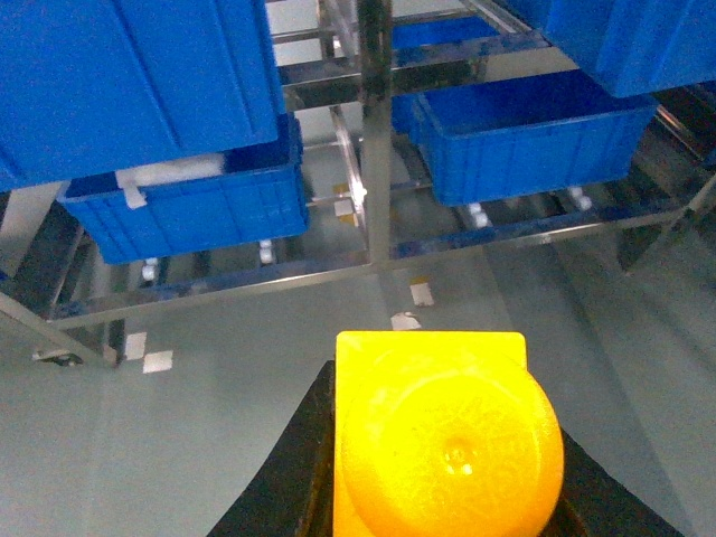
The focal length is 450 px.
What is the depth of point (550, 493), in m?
0.063
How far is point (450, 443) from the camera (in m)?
0.064
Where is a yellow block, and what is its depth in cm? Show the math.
Location: (449, 436)
Edges: (336, 434), (559, 434)
Size in the image = 559 - 336 = 223 px
True size ≈ 3.3 cm
Depth = focal length · true size / size in the image = 450 · 3.3 / 223 = 6.7 cm
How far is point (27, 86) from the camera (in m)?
0.334
